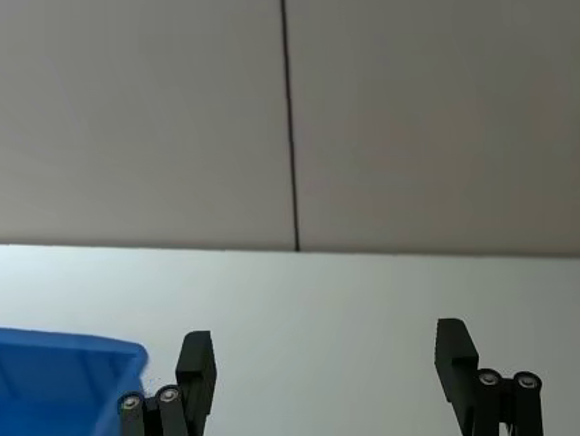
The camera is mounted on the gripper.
[request] What's the camera's distance to the spot at pixel 259,290? No need to be exact.
[reply] around 55 cm
[request] how far between the spot at pixel 259,290 and the spot at pixel 440,338
No need to be exact.
[reply] around 39 cm
[request] The spot at pixel 498,400 — depth? No need to be exact.
[reply] around 14 cm
